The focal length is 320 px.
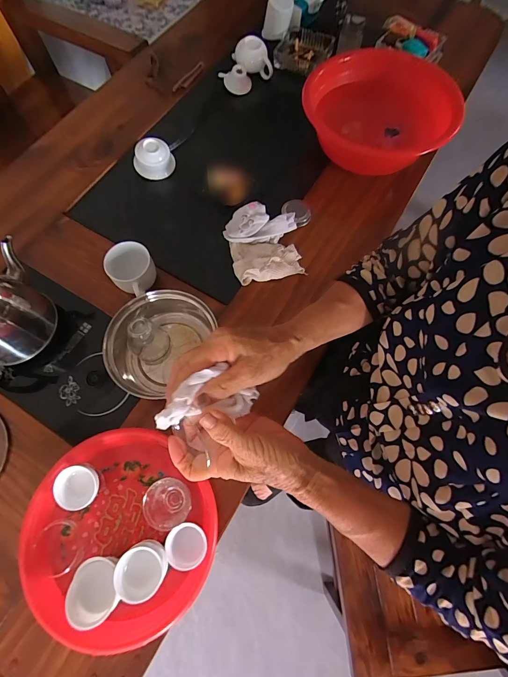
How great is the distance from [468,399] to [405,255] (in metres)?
0.172

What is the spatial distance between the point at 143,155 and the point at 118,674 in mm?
831

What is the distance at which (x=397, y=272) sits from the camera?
0.355m

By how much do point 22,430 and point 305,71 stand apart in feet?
3.201

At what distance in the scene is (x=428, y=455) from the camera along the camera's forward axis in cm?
28.3

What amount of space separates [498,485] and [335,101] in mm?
774

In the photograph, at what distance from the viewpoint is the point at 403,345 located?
309mm

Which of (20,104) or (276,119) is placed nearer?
(276,119)

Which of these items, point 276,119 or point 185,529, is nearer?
point 185,529

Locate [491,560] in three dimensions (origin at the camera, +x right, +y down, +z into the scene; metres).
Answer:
(0.189, 0.177, 0.257)

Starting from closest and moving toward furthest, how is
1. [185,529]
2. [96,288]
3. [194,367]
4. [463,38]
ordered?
[194,367] < [185,529] < [96,288] < [463,38]

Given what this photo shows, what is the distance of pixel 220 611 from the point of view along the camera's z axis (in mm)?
1016

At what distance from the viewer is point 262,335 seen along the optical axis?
0.988 feet

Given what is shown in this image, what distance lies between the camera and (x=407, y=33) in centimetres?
71.6

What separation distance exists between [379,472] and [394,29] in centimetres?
92.4

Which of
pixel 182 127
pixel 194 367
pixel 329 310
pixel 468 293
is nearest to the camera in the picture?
pixel 468 293

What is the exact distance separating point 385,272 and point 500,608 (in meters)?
0.301

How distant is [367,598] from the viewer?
710 mm

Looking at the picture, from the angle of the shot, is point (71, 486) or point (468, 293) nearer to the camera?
point (468, 293)

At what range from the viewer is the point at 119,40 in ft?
3.006

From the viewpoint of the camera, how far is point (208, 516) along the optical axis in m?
0.442

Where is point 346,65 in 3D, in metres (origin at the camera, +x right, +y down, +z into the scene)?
(0.196, -0.578, 0.682)

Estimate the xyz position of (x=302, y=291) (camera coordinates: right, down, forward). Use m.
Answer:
(0.089, -0.087, 0.589)
